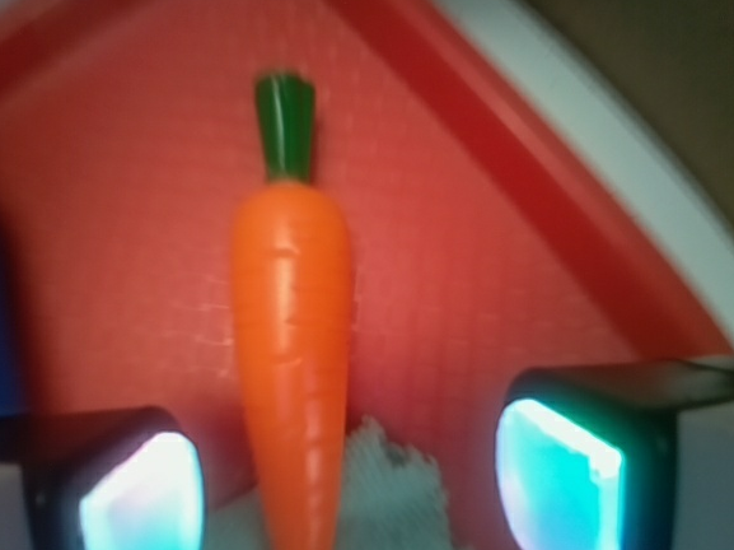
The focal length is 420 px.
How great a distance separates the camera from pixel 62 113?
0.127 m

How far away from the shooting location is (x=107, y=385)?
4.39 inches

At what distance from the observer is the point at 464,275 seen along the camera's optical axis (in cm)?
12.6

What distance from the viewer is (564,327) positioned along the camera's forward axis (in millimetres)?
125

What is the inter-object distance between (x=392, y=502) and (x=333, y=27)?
147 mm

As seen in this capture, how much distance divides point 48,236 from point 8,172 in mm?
28

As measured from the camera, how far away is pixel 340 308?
107mm

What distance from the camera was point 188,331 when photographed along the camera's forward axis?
0.383 ft

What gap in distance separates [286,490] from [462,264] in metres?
0.078

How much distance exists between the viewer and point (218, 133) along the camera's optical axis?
13.0cm

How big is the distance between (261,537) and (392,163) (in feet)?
0.359

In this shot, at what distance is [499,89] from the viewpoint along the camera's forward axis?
0.395 feet

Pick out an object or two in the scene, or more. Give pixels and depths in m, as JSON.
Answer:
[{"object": "carrot", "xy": [291, 355], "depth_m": 0.098}]

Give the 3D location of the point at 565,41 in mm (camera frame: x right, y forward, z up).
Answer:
(72, 149, 85)

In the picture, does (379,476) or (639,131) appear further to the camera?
(639,131)

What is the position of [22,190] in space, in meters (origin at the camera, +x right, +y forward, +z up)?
(-0.108, 0.121, 0.027)
